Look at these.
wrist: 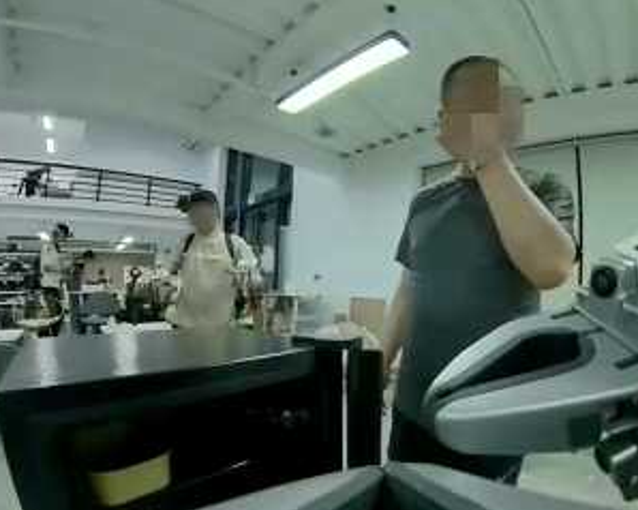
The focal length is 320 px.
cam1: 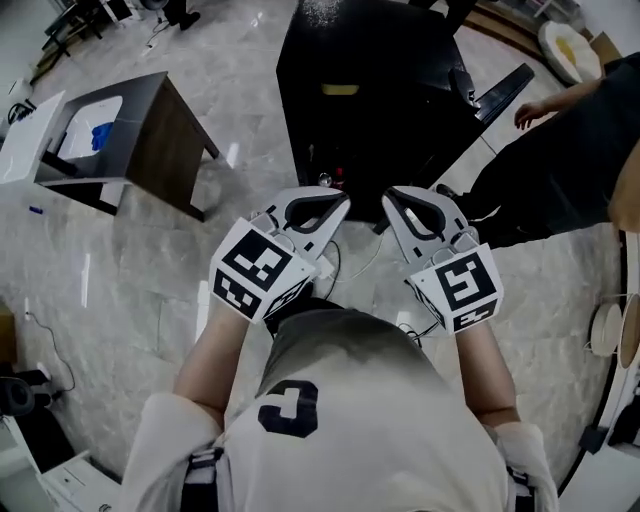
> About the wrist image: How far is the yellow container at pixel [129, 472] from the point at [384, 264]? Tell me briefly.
Somewhere around 3.84 m.
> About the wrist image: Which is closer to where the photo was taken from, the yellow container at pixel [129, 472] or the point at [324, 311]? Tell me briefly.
It's the yellow container at pixel [129, 472].
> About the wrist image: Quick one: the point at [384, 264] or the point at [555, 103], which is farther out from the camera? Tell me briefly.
The point at [384, 264] lies farther out.
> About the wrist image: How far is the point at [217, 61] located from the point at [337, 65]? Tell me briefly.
Roughly 1.19 m in a straight line.
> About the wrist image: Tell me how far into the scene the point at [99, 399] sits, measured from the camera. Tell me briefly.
Estimated at 0.25 m.
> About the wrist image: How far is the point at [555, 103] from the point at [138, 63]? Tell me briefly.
About 3.79 m.
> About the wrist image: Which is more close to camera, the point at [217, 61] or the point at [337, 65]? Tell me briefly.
Going with the point at [337, 65].
